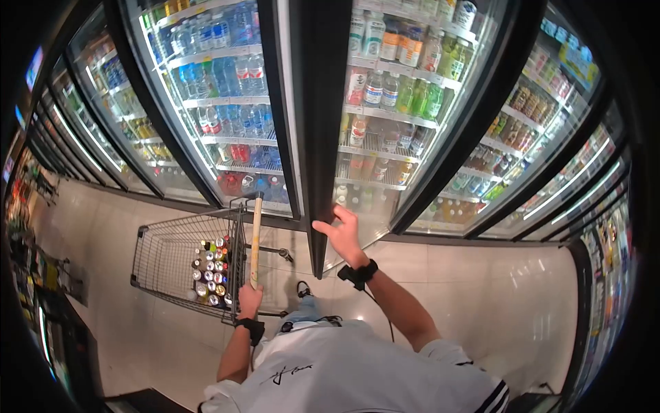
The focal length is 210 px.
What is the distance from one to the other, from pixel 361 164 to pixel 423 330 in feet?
3.046

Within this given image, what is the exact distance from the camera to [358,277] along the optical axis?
448 millimetres

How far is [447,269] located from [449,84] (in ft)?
4.719

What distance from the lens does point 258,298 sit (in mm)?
574

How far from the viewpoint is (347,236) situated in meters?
0.413

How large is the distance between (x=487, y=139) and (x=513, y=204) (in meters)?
0.558

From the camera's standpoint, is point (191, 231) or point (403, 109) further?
point (191, 231)

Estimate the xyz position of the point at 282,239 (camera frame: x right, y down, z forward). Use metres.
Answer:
(-0.323, 0.314, 1.618)

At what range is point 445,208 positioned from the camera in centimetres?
132.1

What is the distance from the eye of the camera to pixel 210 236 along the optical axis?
103.3 cm

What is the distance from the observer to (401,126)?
941mm

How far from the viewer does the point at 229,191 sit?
1334 mm

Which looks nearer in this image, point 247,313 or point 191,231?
point 247,313

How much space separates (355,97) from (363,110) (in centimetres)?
6.2

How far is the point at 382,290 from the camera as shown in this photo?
1.311ft

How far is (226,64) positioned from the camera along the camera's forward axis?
2.212 ft

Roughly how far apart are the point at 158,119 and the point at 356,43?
88.9 cm

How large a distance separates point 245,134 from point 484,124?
43.04 inches

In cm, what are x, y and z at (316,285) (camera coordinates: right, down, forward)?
(-5.1, 63.8, 147.8)

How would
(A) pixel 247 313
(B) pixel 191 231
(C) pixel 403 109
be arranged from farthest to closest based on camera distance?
(B) pixel 191 231 → (C) pixel 403 109 → (A) pixel 247 313

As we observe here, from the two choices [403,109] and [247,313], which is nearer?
[247,313]

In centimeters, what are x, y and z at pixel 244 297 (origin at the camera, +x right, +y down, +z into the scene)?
(-23.8, 29.5, 55.8)

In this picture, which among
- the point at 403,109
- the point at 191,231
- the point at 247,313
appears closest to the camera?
the point at 247,313
